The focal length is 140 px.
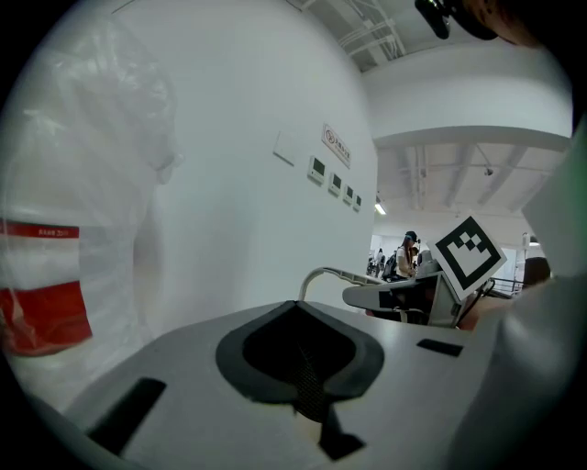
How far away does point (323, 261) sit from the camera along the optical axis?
61.2 cm

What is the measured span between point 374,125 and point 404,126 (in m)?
0.28

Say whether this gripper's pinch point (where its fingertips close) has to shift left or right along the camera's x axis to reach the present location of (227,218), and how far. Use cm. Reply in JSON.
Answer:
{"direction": "left", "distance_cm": 17.8}

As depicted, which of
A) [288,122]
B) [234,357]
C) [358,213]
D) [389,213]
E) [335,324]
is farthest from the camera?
[389,213]

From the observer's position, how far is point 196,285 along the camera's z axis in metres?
0.28

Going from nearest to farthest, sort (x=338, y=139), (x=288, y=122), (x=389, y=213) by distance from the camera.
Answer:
(x=288, y=122), (x=338, y=139), (x=389, y=213)

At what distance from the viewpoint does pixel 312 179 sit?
52.8 cm

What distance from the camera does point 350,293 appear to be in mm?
176

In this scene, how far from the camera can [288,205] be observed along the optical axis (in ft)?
1.50

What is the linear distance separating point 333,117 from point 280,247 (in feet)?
2.48

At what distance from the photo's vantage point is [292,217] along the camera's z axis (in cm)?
47.0

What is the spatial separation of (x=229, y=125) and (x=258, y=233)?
31.3 cm

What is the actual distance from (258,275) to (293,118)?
0.57 m

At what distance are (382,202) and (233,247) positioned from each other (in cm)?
565.3

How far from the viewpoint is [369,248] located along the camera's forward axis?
1.05 meters

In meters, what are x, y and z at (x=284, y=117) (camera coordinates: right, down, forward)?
(-0.041, -0.415, 0.413)

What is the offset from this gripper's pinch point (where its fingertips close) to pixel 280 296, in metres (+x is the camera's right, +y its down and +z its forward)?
(-0.063, 0.163, 0.343)

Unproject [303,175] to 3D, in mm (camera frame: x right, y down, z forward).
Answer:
(25, -214, 493)

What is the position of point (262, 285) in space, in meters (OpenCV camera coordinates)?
(-0.103, 0.159, 0.405)

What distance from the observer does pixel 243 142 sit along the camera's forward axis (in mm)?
330

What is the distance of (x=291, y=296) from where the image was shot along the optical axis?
48.7cm

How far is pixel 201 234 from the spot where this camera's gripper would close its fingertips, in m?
0.29

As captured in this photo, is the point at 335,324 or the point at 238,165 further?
the point at 238,165

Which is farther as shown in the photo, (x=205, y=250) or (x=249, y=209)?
(x=249, y=209)

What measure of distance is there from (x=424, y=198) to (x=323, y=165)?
515.4 centimetres

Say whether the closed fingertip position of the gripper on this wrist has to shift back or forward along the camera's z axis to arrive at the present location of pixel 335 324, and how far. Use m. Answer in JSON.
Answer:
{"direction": "back", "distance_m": 0.041}

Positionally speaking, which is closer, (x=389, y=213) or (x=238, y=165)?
(x=238, y=165)
